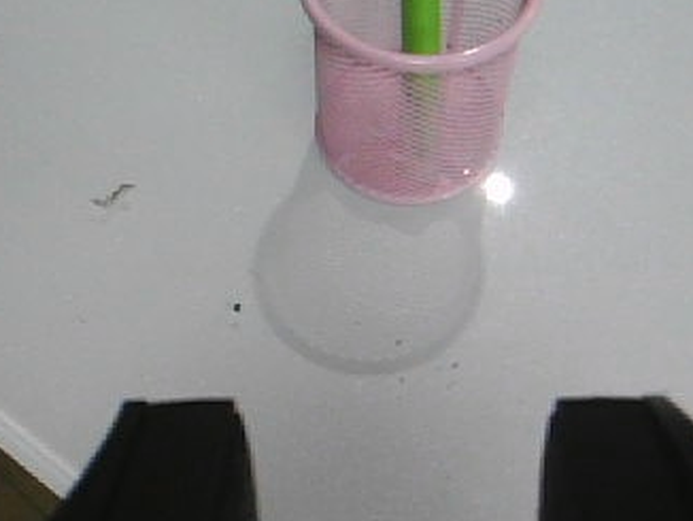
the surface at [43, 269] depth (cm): 42.2
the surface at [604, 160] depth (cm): 44.5
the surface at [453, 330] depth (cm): 40.9
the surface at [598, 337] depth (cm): 40.7
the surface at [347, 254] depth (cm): 42.5
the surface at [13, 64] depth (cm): 47.1
